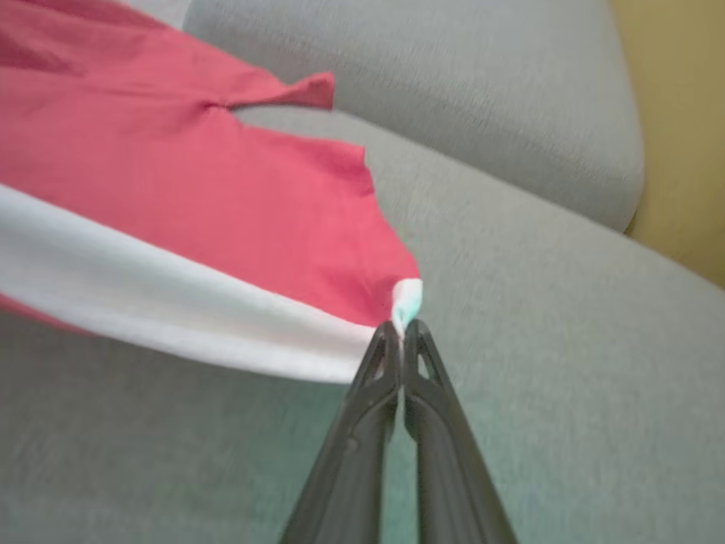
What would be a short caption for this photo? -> Gripper pinching cloth over a sofa
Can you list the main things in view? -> Gripper, red and white fabric, grey sofa, yellow surface
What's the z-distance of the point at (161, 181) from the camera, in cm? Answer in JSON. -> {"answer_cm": 17.8}
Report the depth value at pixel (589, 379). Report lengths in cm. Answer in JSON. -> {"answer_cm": 18.3}
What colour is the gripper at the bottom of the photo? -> Dark grey
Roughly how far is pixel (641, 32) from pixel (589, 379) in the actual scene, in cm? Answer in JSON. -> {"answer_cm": 74.2}
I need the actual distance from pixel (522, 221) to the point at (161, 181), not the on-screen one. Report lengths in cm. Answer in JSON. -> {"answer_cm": 21.4}
